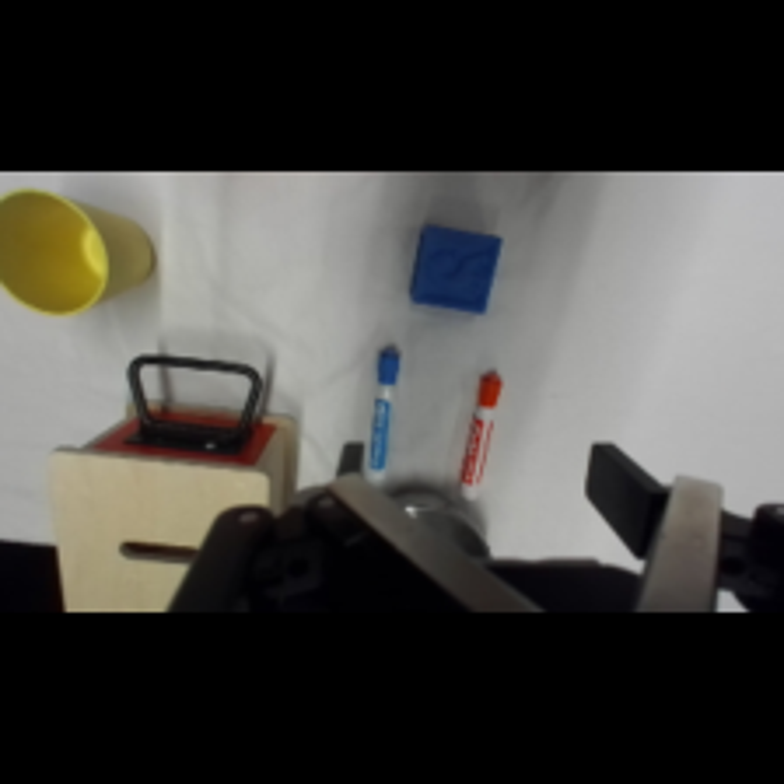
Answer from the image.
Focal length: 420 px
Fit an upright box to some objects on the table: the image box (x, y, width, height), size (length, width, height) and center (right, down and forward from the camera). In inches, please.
- blue marker: [368, 346, 31, 137], [5.0, 0.7, 0.7], [-0.3, 0.9, 14.8] in

